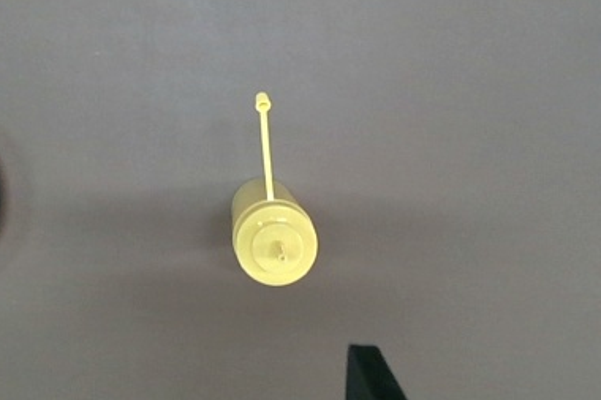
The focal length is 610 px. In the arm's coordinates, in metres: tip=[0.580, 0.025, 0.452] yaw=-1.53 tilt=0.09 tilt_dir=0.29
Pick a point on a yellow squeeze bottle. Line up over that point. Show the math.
Yellow squeeze bottle: pixel (274, 230)
Spot straight below the gripper: (208, 184)
Gap right in the picture ≈ 0.051 m
Gap up in the picture ≈ -0.016 m
Picture right, in the arm's axes = (cos(yaw), sin(yaw)) = (cos(-1.53), sin(-1.53)) = (0.041, -0.999)
Picture up, in the arm's axes = (-sin(yaw), cos(yaw)) = (0.999, 0.041)
Move = gap right · picture right + gap up · picture up = 0.051 · (0.041, -0.999) + (-0.016) · (0.999, 0.041) = (-0.014, -0.052) m
Goal = tip + move = (0.580, 0.025) + (-0.014, -0.052) = (0.566, -0.027) m
Length of the move = √((-0.014)² + (-0.052)²) = 0.054 m
Lined up to begin with (within 0.02 m)? 0.054 ≥ 0.02, so no
